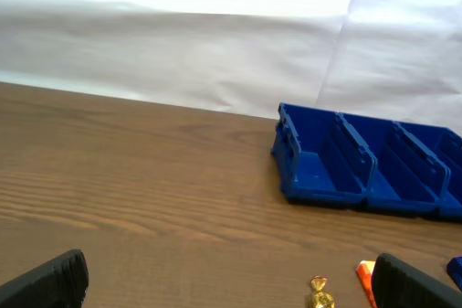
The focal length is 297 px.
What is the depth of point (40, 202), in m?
0.335
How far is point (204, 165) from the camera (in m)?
0.449
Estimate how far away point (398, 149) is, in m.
0.463
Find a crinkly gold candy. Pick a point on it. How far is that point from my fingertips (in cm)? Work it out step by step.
Where the fingertips would meet: pixel (224, 271), depth: about 9.6 cm
Crinkly gold candy: pixel (321, 299), depth: about 28.0 cm
Ahead = object depth - fingertip depth = 28.0 - 9.6 = 18.4 cm
Right of the fingertips: about 9.3 cm
Down from the fingertips: about 9.5 cm
Straight-line distance = sqrt(ahead^2 + right^2 + down^2) = sqrt(18.4^2 + 9.3^2 + 9.5^2) = 22.7 cm
